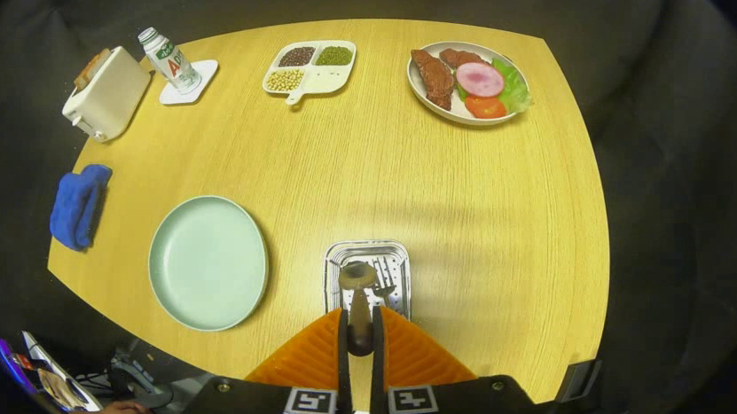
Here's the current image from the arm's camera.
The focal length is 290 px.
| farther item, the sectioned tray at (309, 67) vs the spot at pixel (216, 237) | The sectioned tray at (309, 67) |
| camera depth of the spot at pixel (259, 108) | 45.5 cm |
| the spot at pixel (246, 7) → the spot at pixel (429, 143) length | 60.2 cm |
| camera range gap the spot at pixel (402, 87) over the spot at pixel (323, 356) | 34.9 cm |
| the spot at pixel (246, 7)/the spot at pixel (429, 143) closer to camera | The spot at pixel (429, 143) |
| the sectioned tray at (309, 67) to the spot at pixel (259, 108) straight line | 12.4 cm |
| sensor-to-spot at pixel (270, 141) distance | 42.5 cm |
